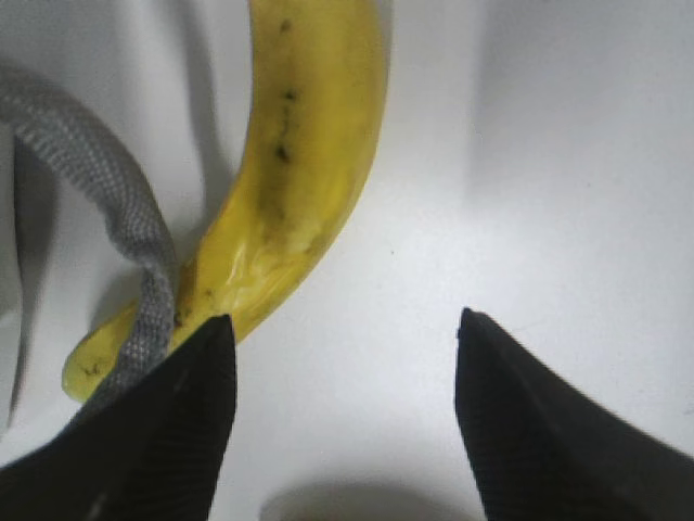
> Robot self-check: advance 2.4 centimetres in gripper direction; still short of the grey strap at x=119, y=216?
yes
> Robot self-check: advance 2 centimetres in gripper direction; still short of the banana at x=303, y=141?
yes
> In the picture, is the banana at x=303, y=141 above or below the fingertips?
above
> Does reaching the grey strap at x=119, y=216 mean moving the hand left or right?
left
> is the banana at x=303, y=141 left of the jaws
yes
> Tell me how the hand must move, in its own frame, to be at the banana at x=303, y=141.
left: 1.0 centimetres, up: 3.8 centimetres, forward: 4.3 centimetres
